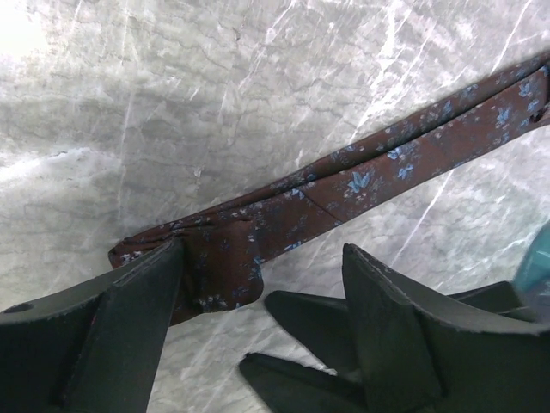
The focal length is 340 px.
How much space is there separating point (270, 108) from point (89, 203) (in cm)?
9.3

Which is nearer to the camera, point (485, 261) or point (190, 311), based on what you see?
point (190, 311)

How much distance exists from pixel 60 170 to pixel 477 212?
323 mm

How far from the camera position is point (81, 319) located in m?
0.074

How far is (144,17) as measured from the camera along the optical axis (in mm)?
129

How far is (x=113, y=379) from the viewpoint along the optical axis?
3.52 inches

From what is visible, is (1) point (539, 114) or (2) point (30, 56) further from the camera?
(1) point (539, 114)

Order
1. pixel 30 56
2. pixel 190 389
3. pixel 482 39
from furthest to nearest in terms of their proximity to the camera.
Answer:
pixel 482 39, pixel 190 389, pixel 30 56

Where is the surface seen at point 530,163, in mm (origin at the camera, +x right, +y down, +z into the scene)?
(258, -46, 334)

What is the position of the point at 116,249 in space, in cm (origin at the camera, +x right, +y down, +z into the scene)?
(-6.9, 1.8, 14.7)

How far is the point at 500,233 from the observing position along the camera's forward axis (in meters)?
0.345

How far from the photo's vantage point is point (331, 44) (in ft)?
0.575

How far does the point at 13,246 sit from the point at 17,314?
0.077m

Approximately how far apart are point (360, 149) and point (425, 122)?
55 mm

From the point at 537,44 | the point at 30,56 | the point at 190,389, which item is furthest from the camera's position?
the point at 537,44

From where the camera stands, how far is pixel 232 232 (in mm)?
154

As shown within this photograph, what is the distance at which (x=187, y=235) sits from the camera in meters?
0.153

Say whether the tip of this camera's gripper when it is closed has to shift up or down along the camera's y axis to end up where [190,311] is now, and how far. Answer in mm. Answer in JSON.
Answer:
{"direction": "down", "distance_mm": 30}

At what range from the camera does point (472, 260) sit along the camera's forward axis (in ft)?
1.080

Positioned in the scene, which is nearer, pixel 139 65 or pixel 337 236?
pixel 139 65

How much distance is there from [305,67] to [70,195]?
0.408ft

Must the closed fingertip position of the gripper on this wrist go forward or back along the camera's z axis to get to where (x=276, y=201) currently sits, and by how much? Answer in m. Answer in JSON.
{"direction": "forward", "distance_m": 0.023}

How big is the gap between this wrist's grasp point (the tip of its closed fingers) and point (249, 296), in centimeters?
2.5

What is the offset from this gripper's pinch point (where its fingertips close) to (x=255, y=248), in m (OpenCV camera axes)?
(-0.003, 0.001, 0.011)

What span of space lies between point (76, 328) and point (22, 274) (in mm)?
84

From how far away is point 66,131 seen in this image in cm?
12.7

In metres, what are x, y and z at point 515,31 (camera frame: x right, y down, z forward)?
(0.185, -0.136, 0.255)
